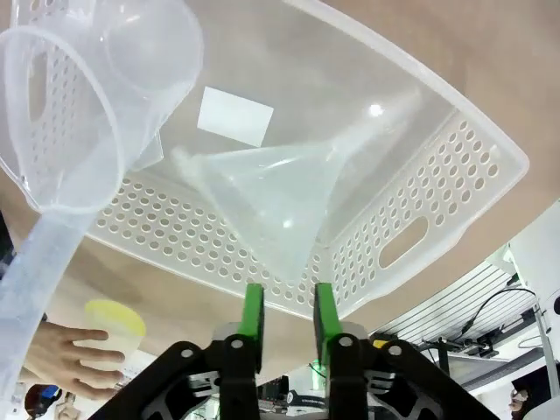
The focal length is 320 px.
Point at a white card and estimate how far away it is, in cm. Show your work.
Position in the image: (234, 115)
Endpoints: (200, 106), (267, 128)
Size in pixels = √((267 − 200)² + (128 − 106)²) = 71 px
Physical size ≈ 5.2 cm
Depth = focal length × physical size / size in pixels = 320 × 5.2 / 71 = 23.4 cm
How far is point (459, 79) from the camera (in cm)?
17.7
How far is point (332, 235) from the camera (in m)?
0.297
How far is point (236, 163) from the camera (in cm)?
25.1
